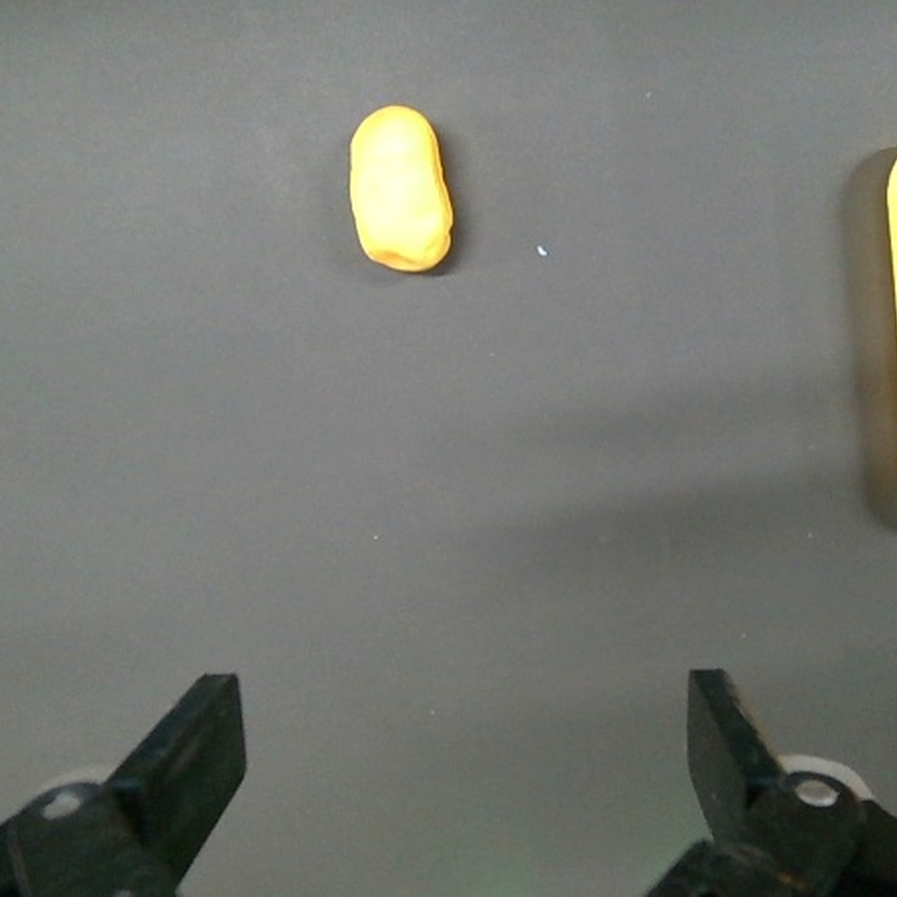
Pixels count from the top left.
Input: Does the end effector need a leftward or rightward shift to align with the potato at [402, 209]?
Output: left
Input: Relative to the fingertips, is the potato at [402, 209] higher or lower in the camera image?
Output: higher
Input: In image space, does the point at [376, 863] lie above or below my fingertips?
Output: below
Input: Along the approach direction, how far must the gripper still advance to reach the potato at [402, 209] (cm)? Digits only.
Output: 28.8
